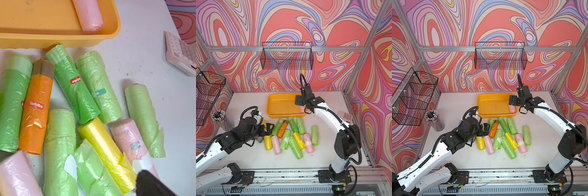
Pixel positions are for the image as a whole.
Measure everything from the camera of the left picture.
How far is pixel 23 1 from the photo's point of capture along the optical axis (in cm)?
34.3

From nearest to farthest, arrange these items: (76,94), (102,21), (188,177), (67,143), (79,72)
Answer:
(67,143), (76,94), (79,72), (102,21), (188,177)

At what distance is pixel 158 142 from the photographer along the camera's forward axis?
0.414 m

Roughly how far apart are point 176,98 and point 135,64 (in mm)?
160

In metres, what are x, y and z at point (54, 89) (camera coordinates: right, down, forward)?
(-0.085, -0.015, 0.345)

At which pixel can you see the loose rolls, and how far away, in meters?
(60, 139), 0.280 meters

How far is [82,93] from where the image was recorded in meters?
0.335

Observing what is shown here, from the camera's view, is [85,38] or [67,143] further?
[85,38]

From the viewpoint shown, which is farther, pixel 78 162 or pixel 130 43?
pixel 130 43

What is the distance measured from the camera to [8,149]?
232 mm

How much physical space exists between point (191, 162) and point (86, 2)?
0.452 metres

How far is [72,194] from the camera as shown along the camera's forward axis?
27.0 centimetres

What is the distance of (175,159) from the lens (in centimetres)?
51.6

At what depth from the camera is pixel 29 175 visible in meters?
0.243

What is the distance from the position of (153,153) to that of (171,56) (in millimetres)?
310

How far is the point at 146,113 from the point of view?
42.9 cm

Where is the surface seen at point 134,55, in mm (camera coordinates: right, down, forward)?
(91, -111, 531)

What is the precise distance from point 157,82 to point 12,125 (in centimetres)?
42.6
